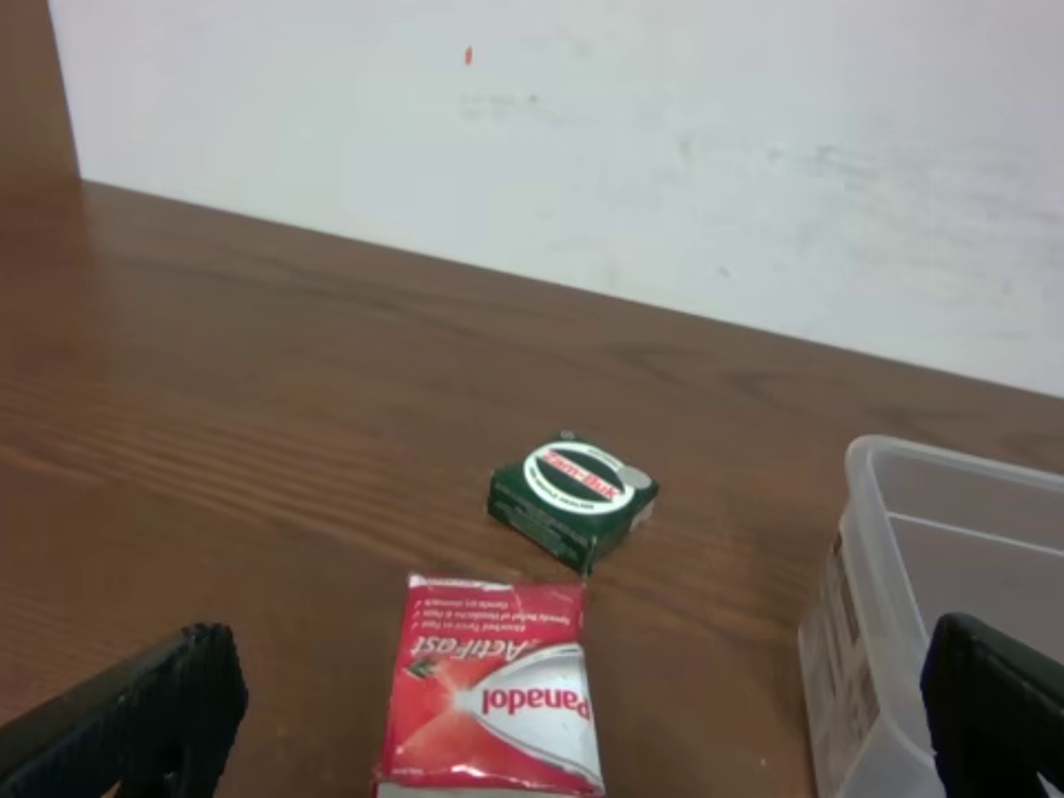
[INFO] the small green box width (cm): 6.1
